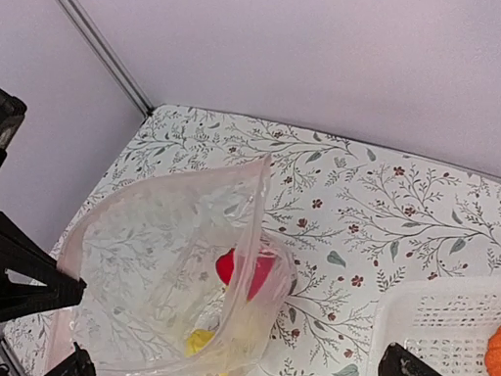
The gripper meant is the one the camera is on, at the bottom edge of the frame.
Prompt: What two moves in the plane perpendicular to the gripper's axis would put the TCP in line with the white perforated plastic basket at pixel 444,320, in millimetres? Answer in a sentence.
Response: To center the white perforated plastic basket at pixel 444,320 on the tool axis, the gripper moves 252 millimetres to the right and 181 millimetres down.

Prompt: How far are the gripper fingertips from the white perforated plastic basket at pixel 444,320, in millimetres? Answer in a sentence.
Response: Measured from the fingertips, the white perforated plastic basket at pixel 444,320 is 353 millimetres away.

